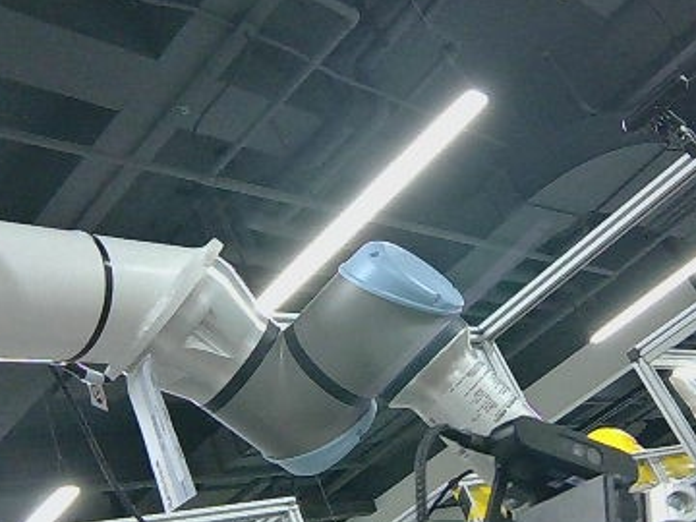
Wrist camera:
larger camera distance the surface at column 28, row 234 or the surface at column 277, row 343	the surface at column 277, row 343
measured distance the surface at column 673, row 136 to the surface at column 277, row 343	0.839 m
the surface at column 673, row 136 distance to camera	1.414 m
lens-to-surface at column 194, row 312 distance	0.846 m
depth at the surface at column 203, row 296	0.852 m
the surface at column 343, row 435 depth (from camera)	0.918 m
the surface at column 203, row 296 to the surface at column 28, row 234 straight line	0.165 m
